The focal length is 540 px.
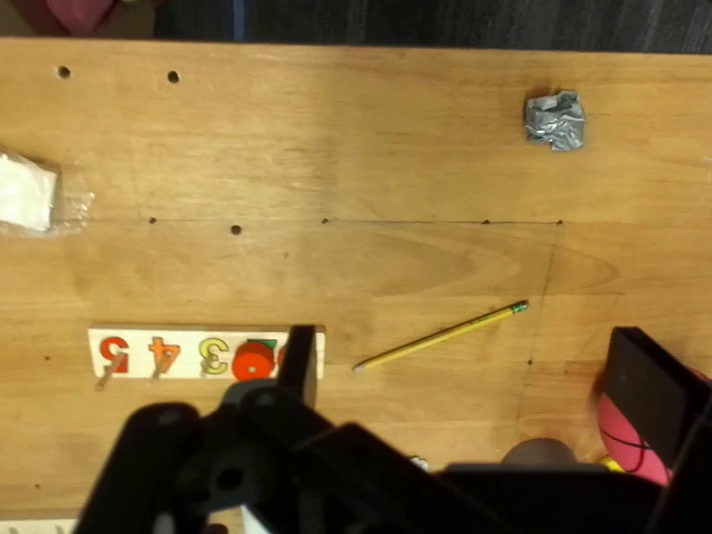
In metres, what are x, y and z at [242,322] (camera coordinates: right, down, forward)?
(-0.107, 0.053, 0.517)

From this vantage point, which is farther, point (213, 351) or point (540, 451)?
point (540, 451)

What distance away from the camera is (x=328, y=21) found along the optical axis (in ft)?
4.25

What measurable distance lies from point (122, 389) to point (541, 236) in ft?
1.41

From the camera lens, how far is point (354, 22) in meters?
1.30

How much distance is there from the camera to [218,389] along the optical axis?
0.55 meters

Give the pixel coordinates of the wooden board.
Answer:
(138, 364)

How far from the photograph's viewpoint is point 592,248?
50.3cm

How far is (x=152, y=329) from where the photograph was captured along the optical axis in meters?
0.51

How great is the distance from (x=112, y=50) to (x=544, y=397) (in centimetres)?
51.5

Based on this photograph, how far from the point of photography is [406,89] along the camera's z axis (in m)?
0.43

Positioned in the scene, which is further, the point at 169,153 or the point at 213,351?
the point at 213,351

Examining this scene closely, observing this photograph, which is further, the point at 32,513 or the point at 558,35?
the point at 558,35

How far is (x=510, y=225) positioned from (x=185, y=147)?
0.938ft

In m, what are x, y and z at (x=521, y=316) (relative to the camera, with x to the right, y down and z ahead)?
(0.161, 0.048, 0.529)

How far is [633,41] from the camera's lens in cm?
136.3

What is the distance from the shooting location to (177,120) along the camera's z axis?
1.414ft

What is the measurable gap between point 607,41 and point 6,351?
4.694 ft
